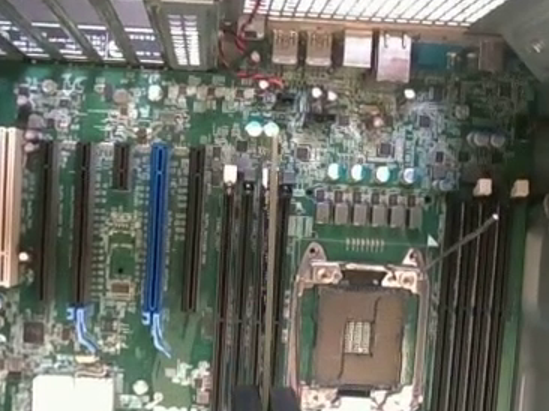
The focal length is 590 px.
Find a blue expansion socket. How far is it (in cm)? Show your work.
Position in the image: (161, 150)
Edge pixels: (156, 144), (156, 348)
Apparent span = 348 - 144 = 204 px
Real span: about 10.9 cm
Distance from the camera = focal length * real span / apparent span = 590 * 10.9 / 204 = 31.5 cm
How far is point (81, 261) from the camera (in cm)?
32.2
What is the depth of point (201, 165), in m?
0.317
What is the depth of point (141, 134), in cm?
32.2
